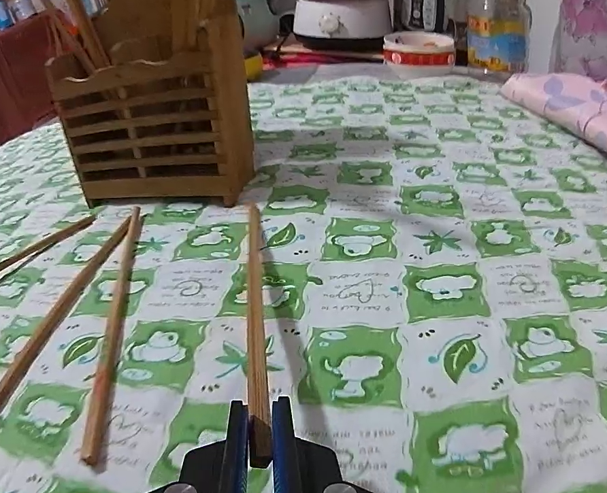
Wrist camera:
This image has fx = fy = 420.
The spot at pixel (138,217) is at a depth of twelve inches.
The distance from the spot at pixel (138,217) to the spot at pixel (440,124) is thirteen inches.
The camera sees the spot at pixel (52,47) at a depth of sixty-nine inches.
Of the spot at pixel (440,124) and the spot at pixel (465,418), the more remote from the camera is the spot at pixel (440,124).
Measured from the camera, the spot at pixel (234,103) is twelve inches away.
From the lens, the spot at pixel (515,176) is about thirteen inches away.
The actual distance between the spot at pixel (515,176) and the spot at pixel (52,47) is close to ninety inches.
The distance from the camera to the spot at pixel (465,392) is six inches.
